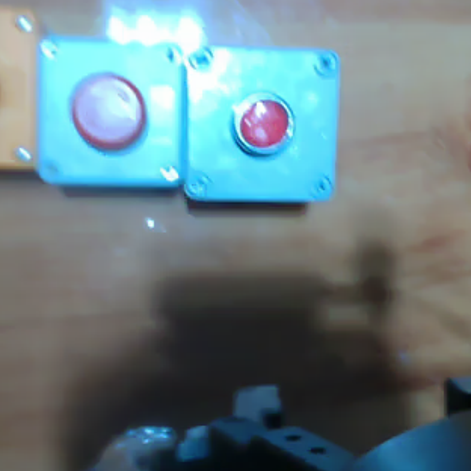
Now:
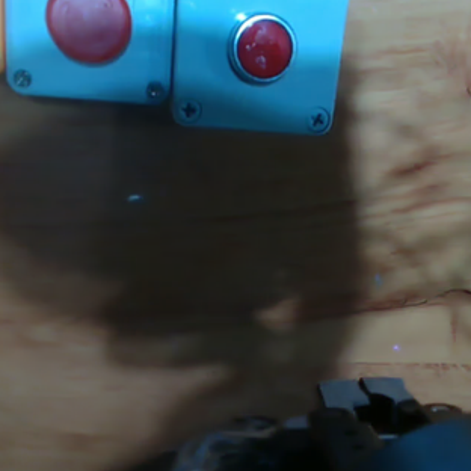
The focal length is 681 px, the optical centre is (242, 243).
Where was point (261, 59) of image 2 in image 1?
[263, 135]
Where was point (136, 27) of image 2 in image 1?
[151, 116]
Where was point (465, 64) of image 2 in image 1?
[465, 146]
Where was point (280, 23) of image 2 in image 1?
[277, 102]
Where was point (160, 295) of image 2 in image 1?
[187, 382]
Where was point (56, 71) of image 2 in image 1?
[81, 161]
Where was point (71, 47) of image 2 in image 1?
[94, 138]
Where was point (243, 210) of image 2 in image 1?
[264, 293]
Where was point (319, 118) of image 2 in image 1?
[321, 185]
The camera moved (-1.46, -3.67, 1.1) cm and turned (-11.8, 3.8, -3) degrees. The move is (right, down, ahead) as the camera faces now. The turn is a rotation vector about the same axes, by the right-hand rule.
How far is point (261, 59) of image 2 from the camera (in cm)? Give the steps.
In image 1: (263, 135)
Lens distortion: small
With the camera's turn undone = (263, 135) rotated by (11.8, -3.8, 3) degrees = (227, -16)
Parallax in y = -16 - 59 = -75 px
Pixels from centre = -16 - 243 = -259 px
Depth = (focal length * move down - pixels from centre * move ahead) / parallax = (681 * (-3.67) - (-259) * 1.1) / (-75) = (-2499.27 - (-284.9)) / (-75) = -2214.37 / (-75) = 29.5 cm
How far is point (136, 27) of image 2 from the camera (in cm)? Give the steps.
In image 1: (151, 116)
Lens distortion: small
With the camera's turn undone = (151, 116) rotated by (11.8, -3.8, 3) degrees = (108, -46)
Parallax in y = -46 - 27 = -73 px
Pixels from centre = -46 - 243 = -289 px
Depth = (focal length * move down - pixels from centre * move ahead) / parallax = (681 * (-3.67) - (-289) * 1.1) / (-73) = (-2499.27 - (-317.9)) / (-73) = -2181.37 / (-73) = 29.9 cm
